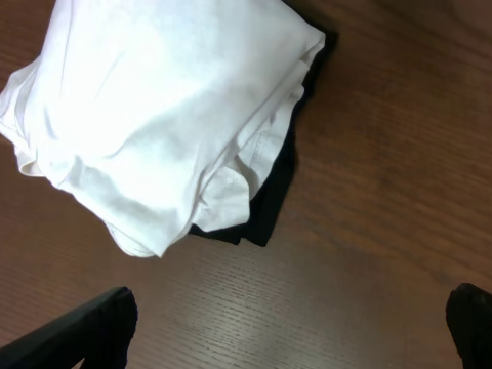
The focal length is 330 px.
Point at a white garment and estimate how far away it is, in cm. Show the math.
Location: (140, 116)
Edges: (42, 51), (273, 159)
Size in pixels = √((273 − 42)² + (159 − 51)²) = 255 px
Actual size ≈ 17.7 cm
Distance from the camera = focal length × actual size / size in pixels = 330 × 17.7 / 255 = 22.9 cm
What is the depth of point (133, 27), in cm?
21.0
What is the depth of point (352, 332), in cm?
29.3
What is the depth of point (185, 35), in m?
0.211
